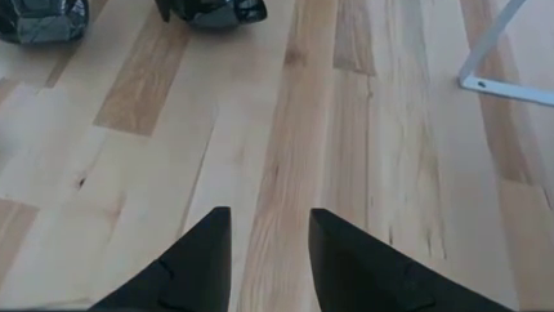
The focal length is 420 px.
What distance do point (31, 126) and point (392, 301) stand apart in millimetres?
306

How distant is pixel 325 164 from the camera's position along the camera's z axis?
319mm

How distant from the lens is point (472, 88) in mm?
392

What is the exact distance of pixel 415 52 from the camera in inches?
16.21

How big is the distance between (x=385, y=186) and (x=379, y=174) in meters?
0.01

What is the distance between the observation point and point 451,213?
0.31 m

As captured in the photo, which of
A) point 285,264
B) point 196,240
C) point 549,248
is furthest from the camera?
point 549,248

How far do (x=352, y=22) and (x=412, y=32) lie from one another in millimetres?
61

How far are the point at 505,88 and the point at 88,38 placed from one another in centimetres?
37.9

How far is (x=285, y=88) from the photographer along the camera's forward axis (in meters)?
0.36

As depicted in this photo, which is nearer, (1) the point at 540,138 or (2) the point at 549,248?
(2) the point at 549,248

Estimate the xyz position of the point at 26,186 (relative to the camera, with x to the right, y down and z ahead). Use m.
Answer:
(-0.170, 0.021, 0.266)

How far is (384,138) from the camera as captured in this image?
1.127ft

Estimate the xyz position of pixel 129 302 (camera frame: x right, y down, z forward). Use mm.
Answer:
(-21, 21, 58)

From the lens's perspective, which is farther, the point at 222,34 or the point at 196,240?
the point at 222,34

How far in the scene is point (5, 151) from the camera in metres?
0.28

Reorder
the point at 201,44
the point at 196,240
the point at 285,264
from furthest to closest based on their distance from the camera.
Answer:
the point at 201,44 → the point at 285,264 → the point at 196,240

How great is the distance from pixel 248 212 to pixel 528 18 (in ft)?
1.29

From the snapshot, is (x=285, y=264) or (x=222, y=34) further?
(x=222, y=34)

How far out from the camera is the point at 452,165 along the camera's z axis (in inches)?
13.35

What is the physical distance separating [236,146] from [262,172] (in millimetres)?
29

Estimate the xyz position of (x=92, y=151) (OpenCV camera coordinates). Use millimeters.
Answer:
(-134, -3, 290)

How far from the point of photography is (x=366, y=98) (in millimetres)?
366
